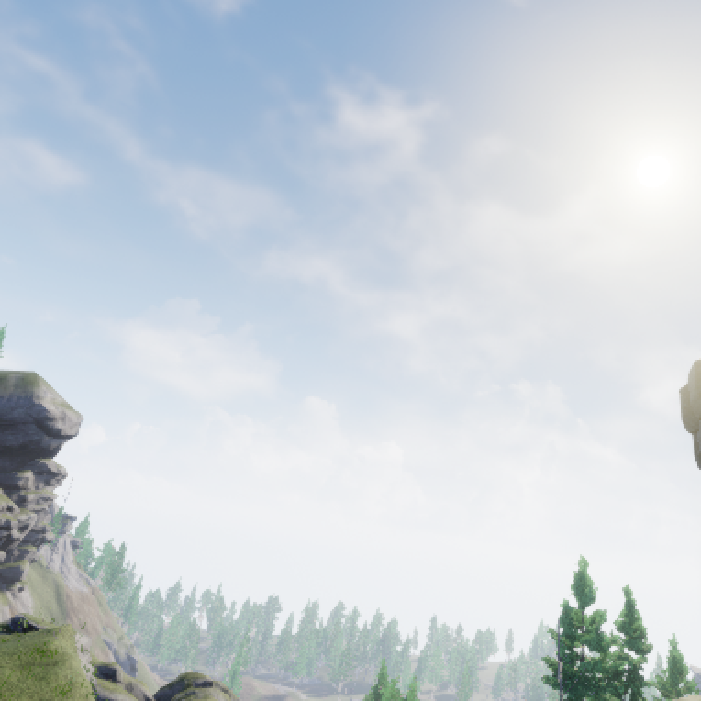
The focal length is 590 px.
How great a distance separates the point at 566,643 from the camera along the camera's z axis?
35.5 m

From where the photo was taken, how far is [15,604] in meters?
82.7

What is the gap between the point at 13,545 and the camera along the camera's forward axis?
272 feet

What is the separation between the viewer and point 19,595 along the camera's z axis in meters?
84.8

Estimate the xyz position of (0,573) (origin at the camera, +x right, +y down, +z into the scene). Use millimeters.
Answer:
(-42378, 27198, 83084)

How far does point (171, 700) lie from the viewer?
1677 inches

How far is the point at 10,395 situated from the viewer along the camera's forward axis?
7987cm

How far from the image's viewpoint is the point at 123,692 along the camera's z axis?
127 feet

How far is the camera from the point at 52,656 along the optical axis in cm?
2460

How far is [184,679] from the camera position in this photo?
44.3 meters
